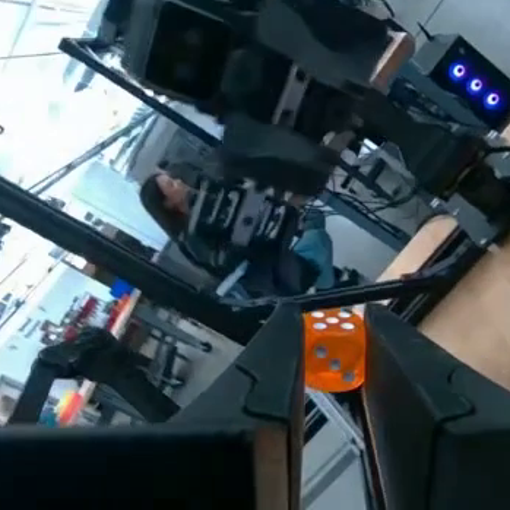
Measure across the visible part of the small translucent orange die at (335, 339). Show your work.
Physical size ≈ 1.8 cm
Opposite edges: (335, 310), (335, 392)
Size in the image = 392 - 310 = 82 px
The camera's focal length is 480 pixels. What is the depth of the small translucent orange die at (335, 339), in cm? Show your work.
Distance = focal length * physical size / size in the image = 480 * 1.8 / 82 = 10.5 cm
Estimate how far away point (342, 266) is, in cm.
293.6
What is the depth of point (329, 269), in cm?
237.3
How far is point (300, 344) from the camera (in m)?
0.08
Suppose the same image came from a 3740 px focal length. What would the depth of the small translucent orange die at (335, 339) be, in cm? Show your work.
Distance = focal length * physical size / size in the image = 3740 * 1.8 / 82 = 82.1 cm
